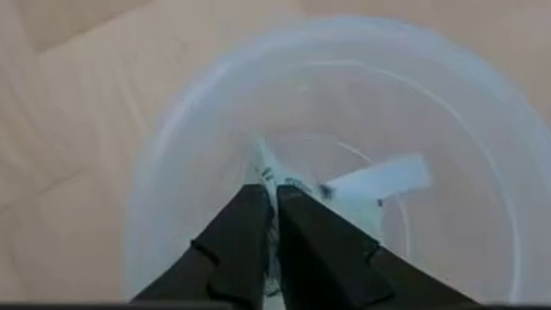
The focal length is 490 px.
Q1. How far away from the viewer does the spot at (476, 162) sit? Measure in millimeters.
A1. 174 mm.

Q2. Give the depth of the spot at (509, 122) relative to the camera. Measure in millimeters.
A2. 175 mm.

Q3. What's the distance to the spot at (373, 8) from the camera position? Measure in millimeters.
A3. 180 mm.

